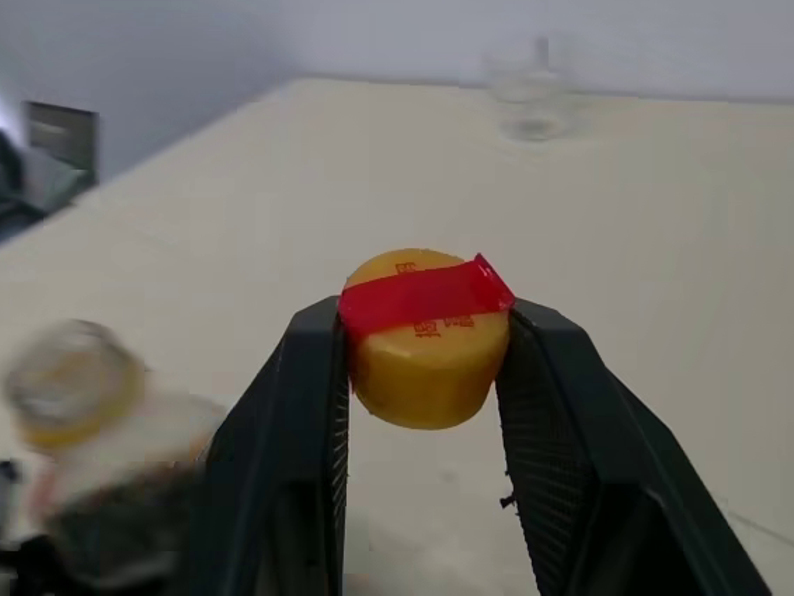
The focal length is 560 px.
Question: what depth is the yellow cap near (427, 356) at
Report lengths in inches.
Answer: 3.1 in.

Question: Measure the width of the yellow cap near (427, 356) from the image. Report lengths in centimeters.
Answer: 2.4 cm.

